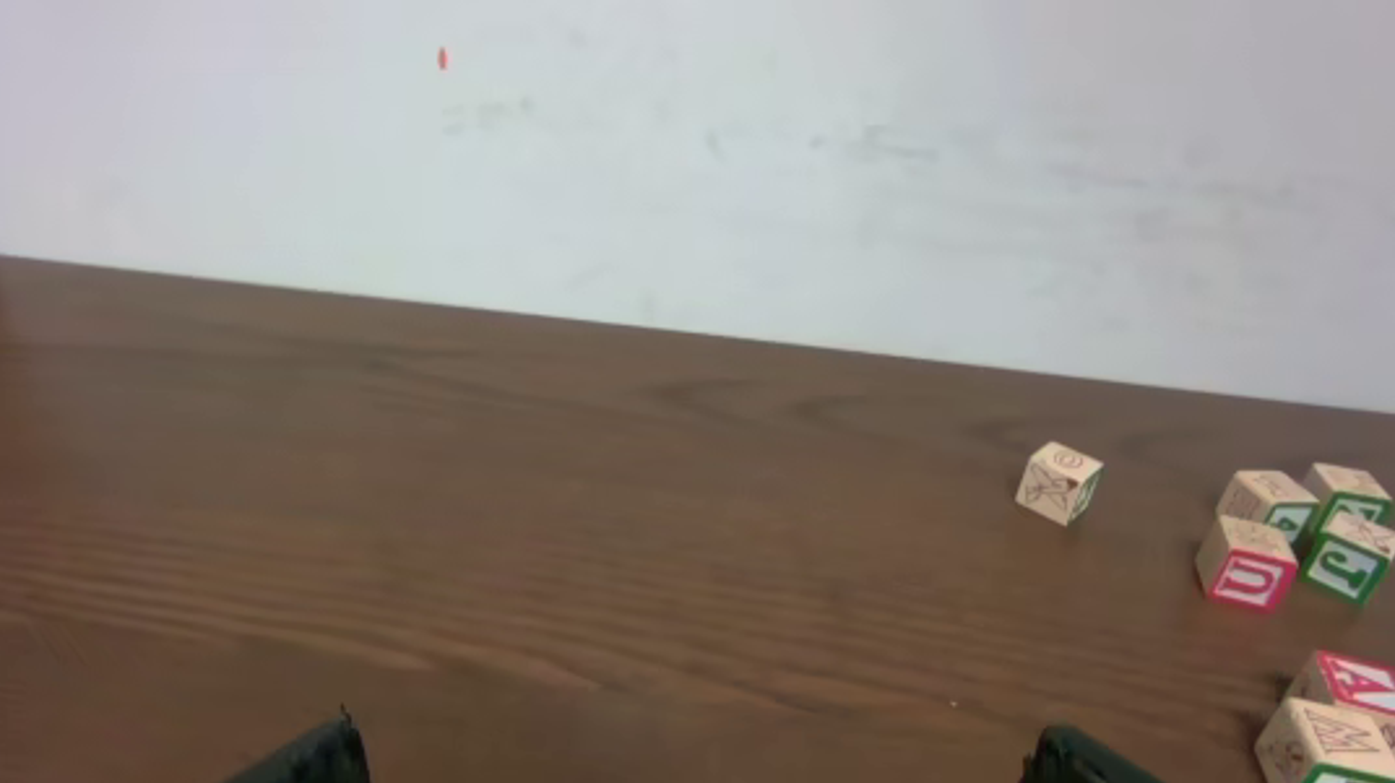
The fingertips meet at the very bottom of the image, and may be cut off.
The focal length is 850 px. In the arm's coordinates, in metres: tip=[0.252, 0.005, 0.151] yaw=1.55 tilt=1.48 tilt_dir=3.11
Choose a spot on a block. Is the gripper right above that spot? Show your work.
Block: pixel (1336, 779)
Going straight down, the gripper lands: below the image
Error right in the image ≈ 0.234 m
Error up in the image ≈ 0.125 m
Image right, in the arm's axes = (cos(yaw), sin(yaw)) = (cos(1.55), sin(1.55)) = (0.021, 1.000)
Image up, in the arm's axes = (-sin(yaw), cos(yaw)) = (-1.000, 0.021)
Move = error right × image right + error up × image up = 0.234 × (0.021, 1.000) + 0.125 × (-1.000, 0.021) = (-0.120, 0.237) m
New position = tip + move = (0.252, 0.005) + (-0.120, 0.237) = (0.132, 0.242) m
Length of the move = √((-0.120)² + 0.237²) = 0.266 m
Lined up (within 0.02 m)? 0.266 ≥ 0.02, so no
